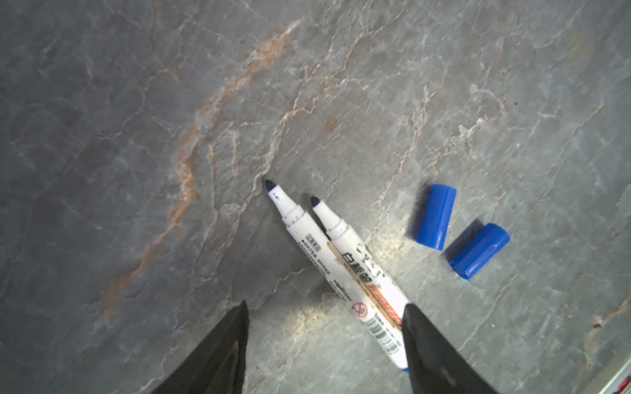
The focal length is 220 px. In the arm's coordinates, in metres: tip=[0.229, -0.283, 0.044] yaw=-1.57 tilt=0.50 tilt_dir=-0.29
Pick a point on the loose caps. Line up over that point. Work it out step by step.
Loose caps: pixel (434, 218)
Going straight down, the gripper lands at: (308, 290)
Error right in the image ≈ 0.070 m
Error up in the image ≈ 0.038 m
Image right, in the arm's axes = (cos(yaw), sin(yaw)) = (cos(-1.57), sin(-1.57)) = (0.001, -1.000)
Image up, in the arm's axes = (-sin(yaw), cos(yaw)) = (1.000, 0.001)
Move = error right × image right + error up × image up = 0.070 × (0.001, -1.000) + 0.038 × (1.000, 0.001) = (0.038, -0.070) m
Goal = tip + move = (0.229, -0.283) + (0.038, -0.070) = (0.267, -0.353) m
Distance to move = √(0.038² + (-0.070)²) = 0.080 m
Lined up before moving (within 0.02 m)? 0.080 ≥ 0.02, so no
